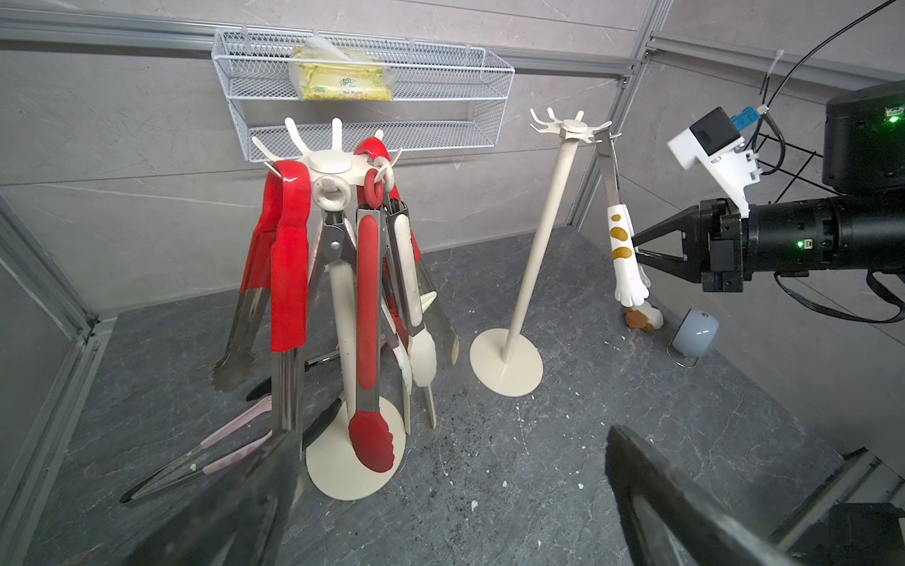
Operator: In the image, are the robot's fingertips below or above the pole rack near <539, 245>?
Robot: below
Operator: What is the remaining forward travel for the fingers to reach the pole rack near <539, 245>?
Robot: 32.3 cm
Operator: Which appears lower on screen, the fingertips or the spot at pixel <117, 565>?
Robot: the spot at pixel <117, 565>
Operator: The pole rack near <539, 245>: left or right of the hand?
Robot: right
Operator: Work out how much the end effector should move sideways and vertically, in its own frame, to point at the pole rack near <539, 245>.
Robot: right 11.6 cm, down 7.2 cm
